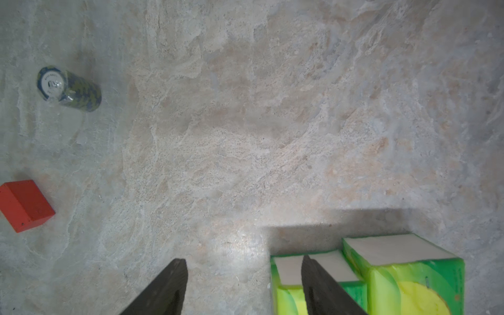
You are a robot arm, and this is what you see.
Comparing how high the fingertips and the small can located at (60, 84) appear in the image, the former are lower.
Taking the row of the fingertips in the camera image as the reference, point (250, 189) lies above it.
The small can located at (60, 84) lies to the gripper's left.
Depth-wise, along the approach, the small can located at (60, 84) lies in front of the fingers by 150 millimeters.
